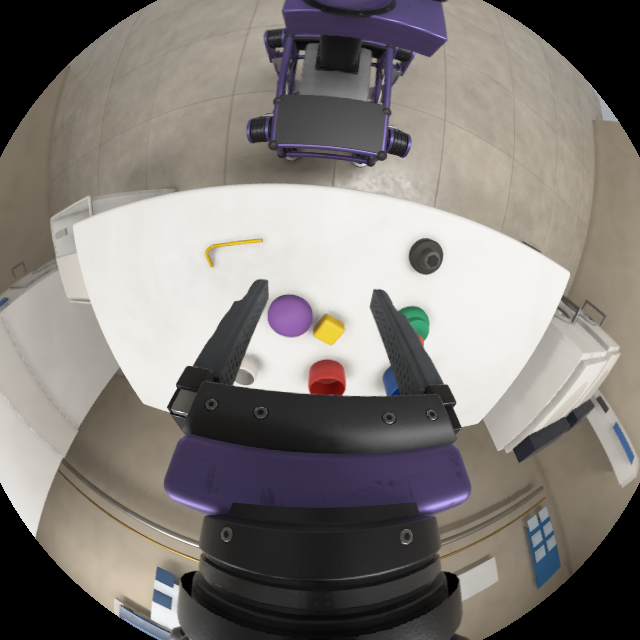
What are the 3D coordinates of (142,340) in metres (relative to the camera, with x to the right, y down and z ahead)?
(-0.571, 0.066, 0.530)

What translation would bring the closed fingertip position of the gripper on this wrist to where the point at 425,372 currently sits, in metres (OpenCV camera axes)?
(0.047, 0.044, -0.079)

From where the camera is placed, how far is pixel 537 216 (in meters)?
0.919

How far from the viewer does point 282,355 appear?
21.43 inches

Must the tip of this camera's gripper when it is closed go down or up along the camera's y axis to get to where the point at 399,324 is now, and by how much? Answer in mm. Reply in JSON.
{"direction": "down", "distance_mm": 23}

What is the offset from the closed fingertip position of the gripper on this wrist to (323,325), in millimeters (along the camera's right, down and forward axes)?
(7, 32, 286)

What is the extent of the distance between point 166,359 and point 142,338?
0.352 feet

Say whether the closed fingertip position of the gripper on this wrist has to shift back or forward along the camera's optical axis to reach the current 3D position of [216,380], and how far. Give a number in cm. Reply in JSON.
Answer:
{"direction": "back", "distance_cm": 9.0}

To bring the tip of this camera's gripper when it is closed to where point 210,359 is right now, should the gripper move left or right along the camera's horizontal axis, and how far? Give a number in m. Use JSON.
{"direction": "left", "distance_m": 0.047}

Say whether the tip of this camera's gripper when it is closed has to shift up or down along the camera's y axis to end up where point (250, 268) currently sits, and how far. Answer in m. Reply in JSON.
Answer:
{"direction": "up", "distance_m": 0.085}

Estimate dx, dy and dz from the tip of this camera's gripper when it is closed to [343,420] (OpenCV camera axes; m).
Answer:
(0.006, 0.049, -0.111)

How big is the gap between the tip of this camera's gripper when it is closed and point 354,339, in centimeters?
36.5

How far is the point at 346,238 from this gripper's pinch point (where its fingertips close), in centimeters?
26.4

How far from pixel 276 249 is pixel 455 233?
1.230 ft

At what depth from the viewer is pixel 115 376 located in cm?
185.4

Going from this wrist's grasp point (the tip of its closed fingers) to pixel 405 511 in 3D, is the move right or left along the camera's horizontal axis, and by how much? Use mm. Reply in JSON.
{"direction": "right", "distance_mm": 17}

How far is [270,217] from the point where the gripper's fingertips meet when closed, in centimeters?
27.8

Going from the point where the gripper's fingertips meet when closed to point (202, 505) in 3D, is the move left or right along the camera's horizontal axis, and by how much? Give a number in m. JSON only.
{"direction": "left", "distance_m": 0.026}

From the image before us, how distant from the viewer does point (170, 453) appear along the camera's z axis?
135.2cm

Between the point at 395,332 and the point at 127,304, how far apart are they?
0.703m
